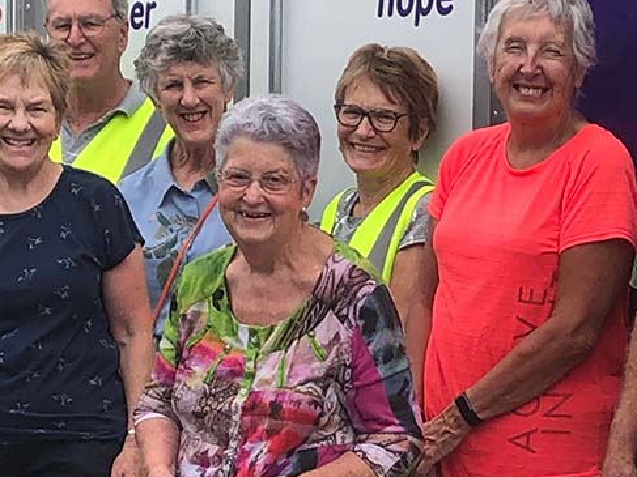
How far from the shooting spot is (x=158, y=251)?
445 centimetres

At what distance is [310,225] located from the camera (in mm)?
3685

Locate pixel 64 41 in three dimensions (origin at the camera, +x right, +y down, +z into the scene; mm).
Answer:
(-614, -478, 4665)

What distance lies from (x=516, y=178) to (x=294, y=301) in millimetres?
585

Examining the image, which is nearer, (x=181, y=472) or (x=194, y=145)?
(x=181, y=472)

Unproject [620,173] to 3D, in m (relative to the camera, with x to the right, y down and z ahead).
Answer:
(0.59, -0.13, 3.76)

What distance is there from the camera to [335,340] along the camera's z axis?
350 cm

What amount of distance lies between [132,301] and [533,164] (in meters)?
0.90

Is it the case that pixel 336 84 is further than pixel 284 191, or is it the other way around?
pixel 336 84

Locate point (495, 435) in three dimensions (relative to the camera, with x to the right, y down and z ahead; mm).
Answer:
(352, 394, 3828)

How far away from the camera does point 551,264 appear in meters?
3.77

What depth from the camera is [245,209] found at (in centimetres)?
351

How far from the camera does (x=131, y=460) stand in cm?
389

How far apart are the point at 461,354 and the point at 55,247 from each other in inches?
34.2

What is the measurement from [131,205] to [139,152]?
21 centimetres

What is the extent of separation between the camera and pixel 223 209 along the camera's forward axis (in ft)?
11.7

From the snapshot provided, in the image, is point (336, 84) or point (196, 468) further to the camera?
point (336, 84)

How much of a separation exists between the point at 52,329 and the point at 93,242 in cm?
20

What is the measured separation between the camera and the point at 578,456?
12.5 ft

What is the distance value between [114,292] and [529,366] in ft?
3.00

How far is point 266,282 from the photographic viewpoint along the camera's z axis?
3605 mm
